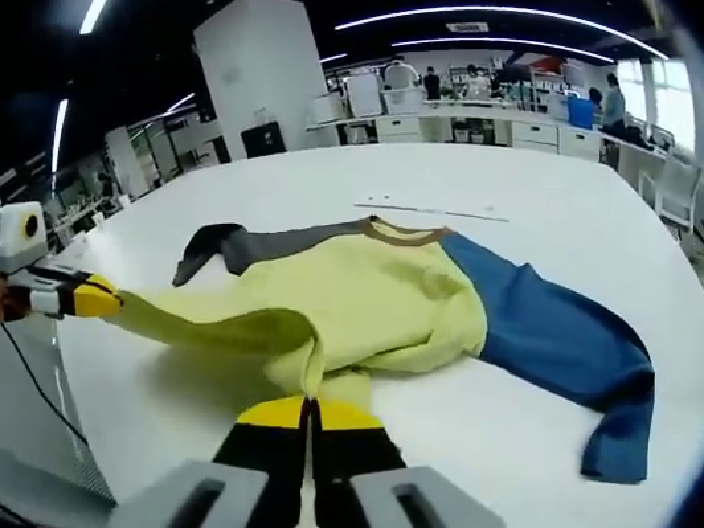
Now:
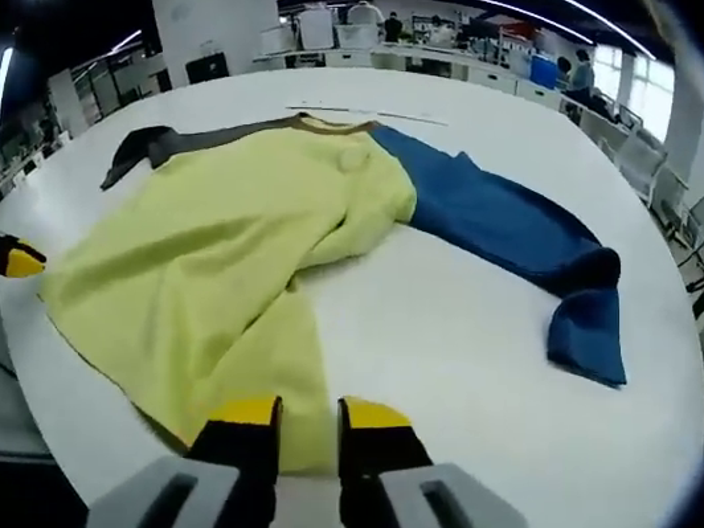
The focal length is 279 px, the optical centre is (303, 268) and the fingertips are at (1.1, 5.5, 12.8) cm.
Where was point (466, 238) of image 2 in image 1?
[530, 369]
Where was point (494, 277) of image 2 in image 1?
[548, 403]
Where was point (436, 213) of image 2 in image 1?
[504, 342]
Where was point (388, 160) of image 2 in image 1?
[459, 278]
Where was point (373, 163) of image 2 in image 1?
[445, 281]
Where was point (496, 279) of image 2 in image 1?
[549, 405]
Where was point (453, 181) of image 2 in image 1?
[519, 300]
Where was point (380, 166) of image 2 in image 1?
[452, 284]
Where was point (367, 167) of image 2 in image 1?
[439, 285]
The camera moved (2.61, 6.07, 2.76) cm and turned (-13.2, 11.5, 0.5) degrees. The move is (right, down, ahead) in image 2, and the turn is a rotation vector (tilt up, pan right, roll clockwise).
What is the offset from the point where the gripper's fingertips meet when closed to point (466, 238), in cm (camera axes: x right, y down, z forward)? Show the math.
Same point in image 1: (530, 369)
Lens distortion: too large to triangulate
Depth ≈ 18.2 cm
Right of the camera ≈ 12.1 cm
Down from the camera ≈ -2.2 cm
From the fingertips = (right, down, depth) - fingertips = (12.1, -2.2, 18.2) - (1.1, 5.5, 12.8) = (11.0, -7.7, 5.4) cm
Between the fingers? no
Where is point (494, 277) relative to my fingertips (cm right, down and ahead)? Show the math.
Same point in image 1: (548, 403)
Lens distortion: too large to triangulate
Depth ≈ 16.0 cm
Right of the camera ≈ 13.1 cm
Down from the camera ≈ 0.6 cm
From the fingertips = (right, down, depth) - fingertips = (13.1, 0.6, 16.0) - (1.1, 5.5, 12.8) = (12.0, -4.9, 3.2) cm
Between the fingers? no
